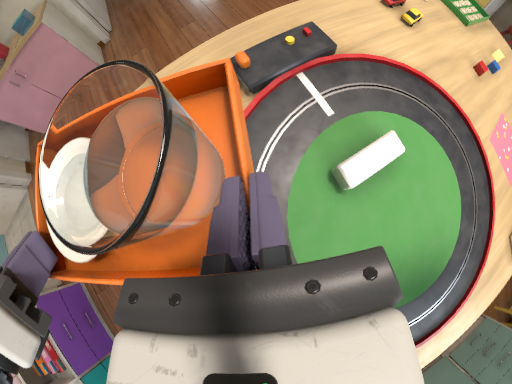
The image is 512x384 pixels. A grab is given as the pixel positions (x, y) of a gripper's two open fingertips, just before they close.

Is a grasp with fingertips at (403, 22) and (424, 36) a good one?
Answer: No

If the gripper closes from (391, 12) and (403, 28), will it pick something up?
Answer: No

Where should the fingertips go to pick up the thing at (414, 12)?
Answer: [[398, 10], [421, 27]]

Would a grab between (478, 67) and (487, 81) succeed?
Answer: No

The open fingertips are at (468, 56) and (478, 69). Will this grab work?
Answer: No

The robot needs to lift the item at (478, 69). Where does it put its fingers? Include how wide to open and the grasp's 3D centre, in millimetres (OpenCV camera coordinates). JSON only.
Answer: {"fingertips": [[468, 58], [488, 79]], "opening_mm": 85, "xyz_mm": [615, -339, 314]}

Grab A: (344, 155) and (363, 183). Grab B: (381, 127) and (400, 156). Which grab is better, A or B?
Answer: A

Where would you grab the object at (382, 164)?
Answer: [[357, 144], [377, 177]]

